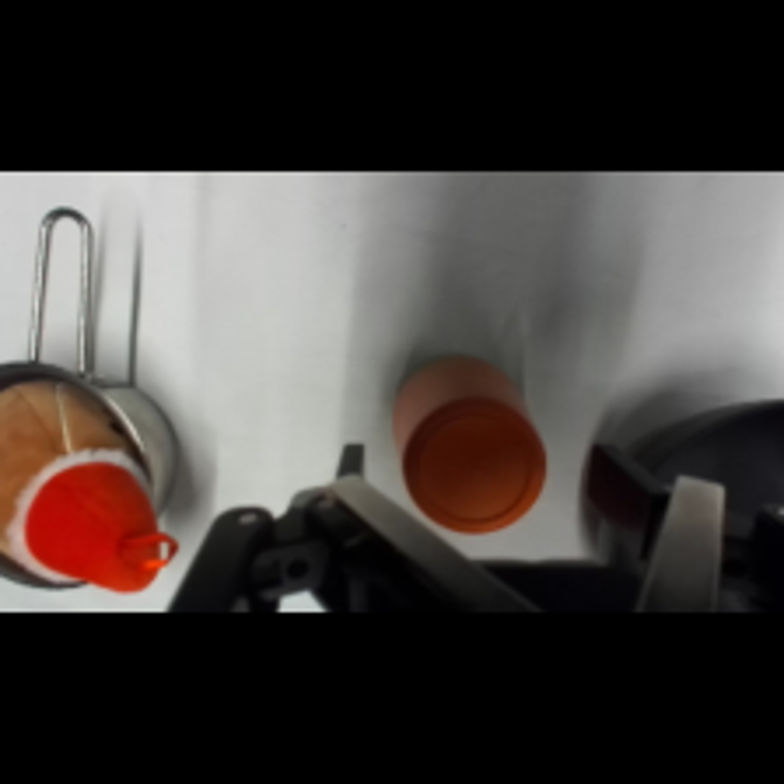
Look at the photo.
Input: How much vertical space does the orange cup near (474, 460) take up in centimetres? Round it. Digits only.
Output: 9
